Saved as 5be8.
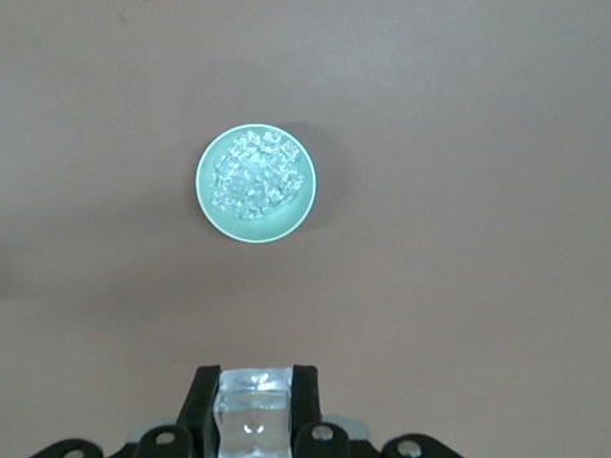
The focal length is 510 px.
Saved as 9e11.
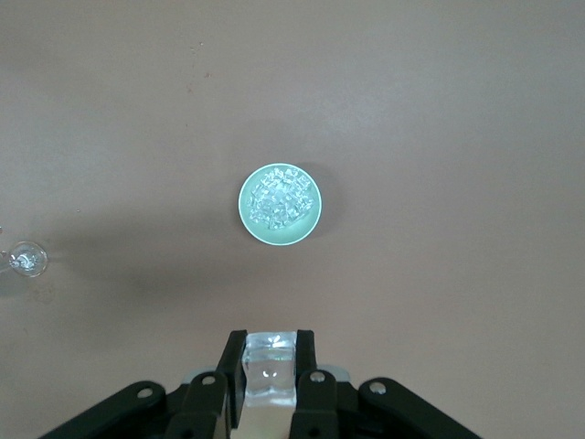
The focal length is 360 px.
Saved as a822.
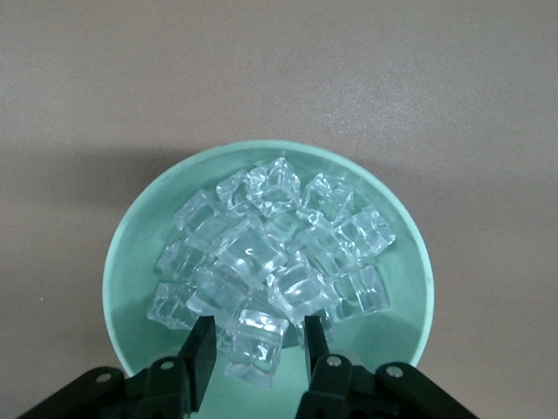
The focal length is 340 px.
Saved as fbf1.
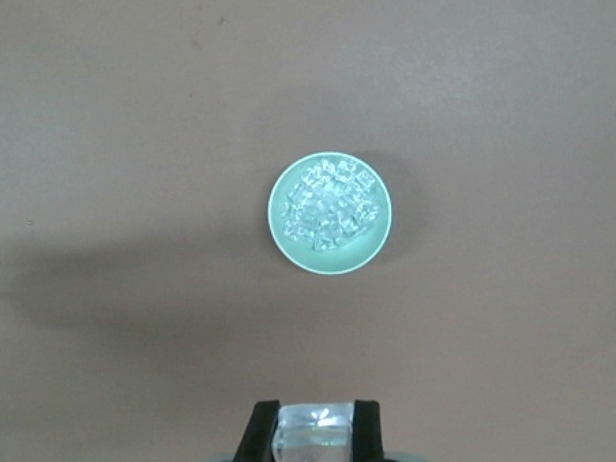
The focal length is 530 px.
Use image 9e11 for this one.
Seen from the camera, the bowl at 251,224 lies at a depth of 0.595 m.
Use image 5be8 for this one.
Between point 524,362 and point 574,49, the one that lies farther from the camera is point 524,362.
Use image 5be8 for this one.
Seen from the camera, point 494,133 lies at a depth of 0.617 m.
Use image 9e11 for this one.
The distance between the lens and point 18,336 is 0.685 m.
